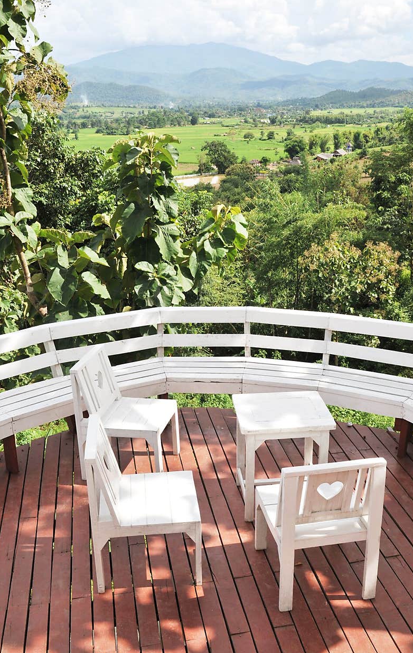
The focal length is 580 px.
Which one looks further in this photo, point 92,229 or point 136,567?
point 92,229

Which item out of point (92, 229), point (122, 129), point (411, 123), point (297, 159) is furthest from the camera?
point (297, 159)

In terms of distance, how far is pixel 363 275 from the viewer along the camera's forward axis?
15425 millimetres

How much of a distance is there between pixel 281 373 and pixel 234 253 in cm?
119

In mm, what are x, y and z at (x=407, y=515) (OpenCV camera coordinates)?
(1082, 1018, 3095)

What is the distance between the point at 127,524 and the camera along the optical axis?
2.46 meters

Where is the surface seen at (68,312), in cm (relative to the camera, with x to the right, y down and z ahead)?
(-103, -11, 435)

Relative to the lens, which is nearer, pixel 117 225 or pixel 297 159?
pixel 117 225

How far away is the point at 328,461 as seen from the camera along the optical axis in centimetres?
353

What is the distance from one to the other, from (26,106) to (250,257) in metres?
18.1

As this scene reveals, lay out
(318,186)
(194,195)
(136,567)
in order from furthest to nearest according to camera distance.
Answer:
(318,186)
(194,195)
(136,567)

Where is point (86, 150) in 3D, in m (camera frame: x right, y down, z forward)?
(-3.44, -5.05, 16.64)

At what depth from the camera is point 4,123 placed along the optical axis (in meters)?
4.19

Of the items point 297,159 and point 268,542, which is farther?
point 297,159

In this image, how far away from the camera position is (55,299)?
13.7ft

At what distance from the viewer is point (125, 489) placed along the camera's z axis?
8.78 ft

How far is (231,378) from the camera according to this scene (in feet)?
12.8

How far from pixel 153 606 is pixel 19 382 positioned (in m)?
7.81

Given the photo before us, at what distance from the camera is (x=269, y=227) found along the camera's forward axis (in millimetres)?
20470

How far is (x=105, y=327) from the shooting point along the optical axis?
12.8ft

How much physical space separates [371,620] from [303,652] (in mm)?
351

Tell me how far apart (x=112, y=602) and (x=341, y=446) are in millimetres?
1832

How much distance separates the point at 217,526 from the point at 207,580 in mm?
387
